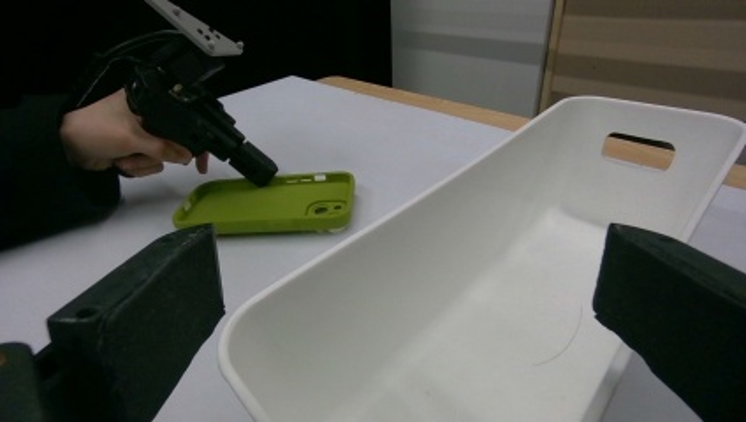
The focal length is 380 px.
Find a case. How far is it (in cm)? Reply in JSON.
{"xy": [255, 206], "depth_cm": 34.0}
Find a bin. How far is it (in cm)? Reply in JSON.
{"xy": [491, 218], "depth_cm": 23.7}
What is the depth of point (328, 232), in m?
0.315
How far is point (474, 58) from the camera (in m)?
1.541
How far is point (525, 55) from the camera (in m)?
1.410
